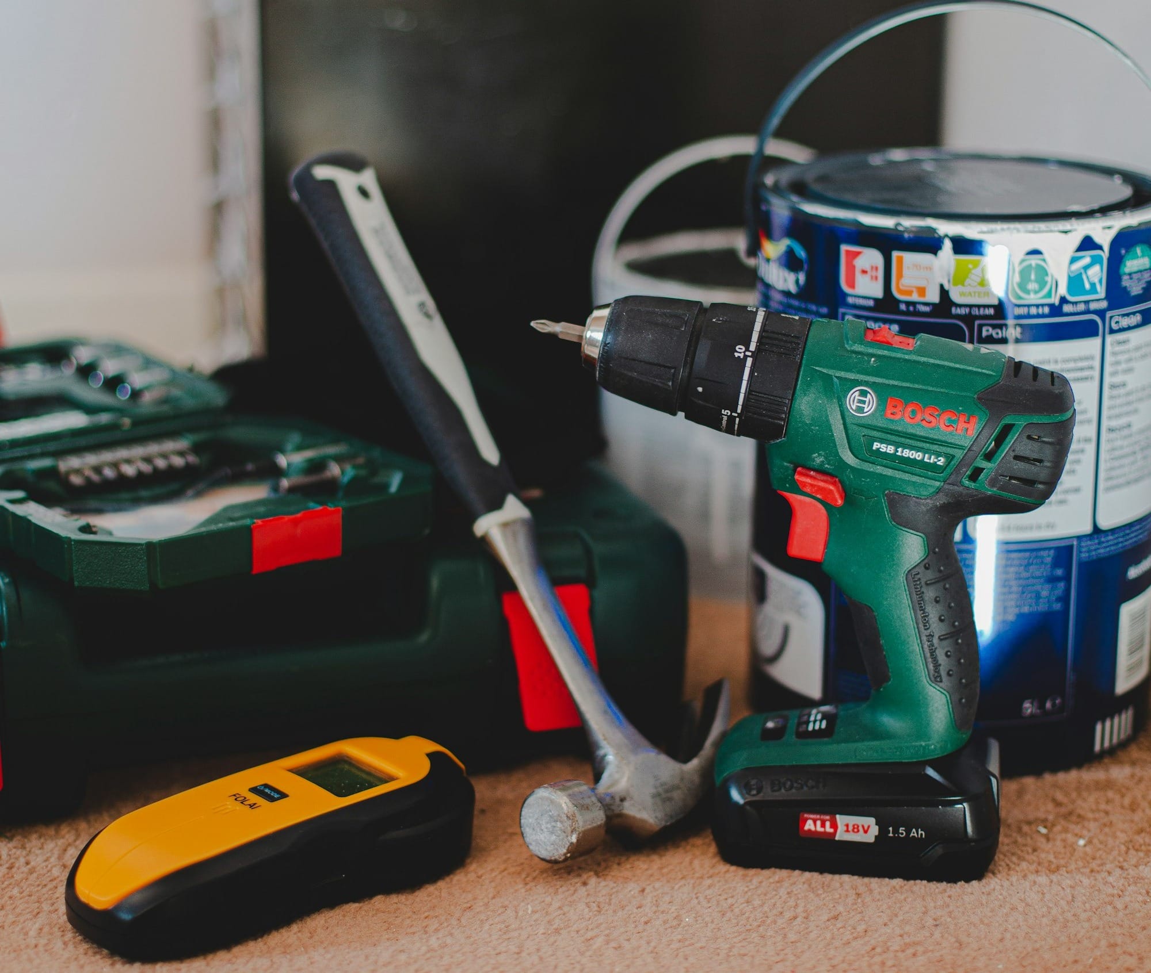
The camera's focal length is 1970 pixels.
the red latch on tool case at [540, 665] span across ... 3.7 cm
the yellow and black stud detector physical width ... 5.6 cm
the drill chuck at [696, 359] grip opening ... 4.3 cm
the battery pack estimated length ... 11.1 cm
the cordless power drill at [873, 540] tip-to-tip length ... 21.3 cm
